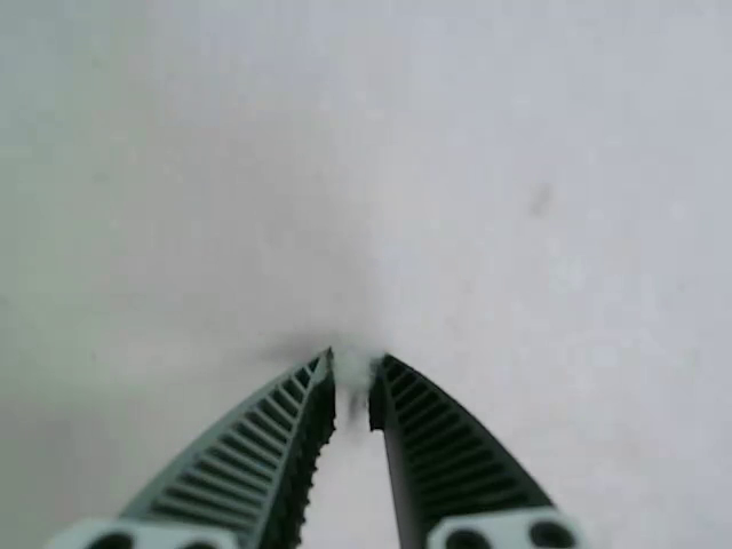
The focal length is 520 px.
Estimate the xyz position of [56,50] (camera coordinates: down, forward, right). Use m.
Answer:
(-0.050, 0.115, -0.069)

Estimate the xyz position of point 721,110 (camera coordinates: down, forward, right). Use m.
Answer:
(-0.039, 0.123, 0.085)

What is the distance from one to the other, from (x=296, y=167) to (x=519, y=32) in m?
0.060

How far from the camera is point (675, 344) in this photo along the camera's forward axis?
13.4 centimetres

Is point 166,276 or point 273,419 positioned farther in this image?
point 166,276

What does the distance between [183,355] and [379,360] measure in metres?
0.049

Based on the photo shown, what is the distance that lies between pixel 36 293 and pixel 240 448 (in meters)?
0.072

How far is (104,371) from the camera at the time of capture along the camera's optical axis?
0.129 meters

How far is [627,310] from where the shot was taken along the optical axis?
0.131 m

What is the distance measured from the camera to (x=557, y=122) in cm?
12.2

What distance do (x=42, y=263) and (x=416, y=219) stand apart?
0.296ft

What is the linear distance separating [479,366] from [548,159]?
0.177 feet

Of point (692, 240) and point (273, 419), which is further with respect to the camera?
point (692, 240)

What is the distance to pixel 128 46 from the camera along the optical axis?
0.380 feet

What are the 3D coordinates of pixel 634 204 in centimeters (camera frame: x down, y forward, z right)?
(-1.7, 12.7, 6.5)

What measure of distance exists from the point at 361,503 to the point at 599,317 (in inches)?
3.08

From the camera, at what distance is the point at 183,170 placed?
0.397ft

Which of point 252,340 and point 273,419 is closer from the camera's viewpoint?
point 273,419

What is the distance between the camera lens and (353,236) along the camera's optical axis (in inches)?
4.94

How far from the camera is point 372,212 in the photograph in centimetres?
12.5

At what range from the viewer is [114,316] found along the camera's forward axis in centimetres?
12.7
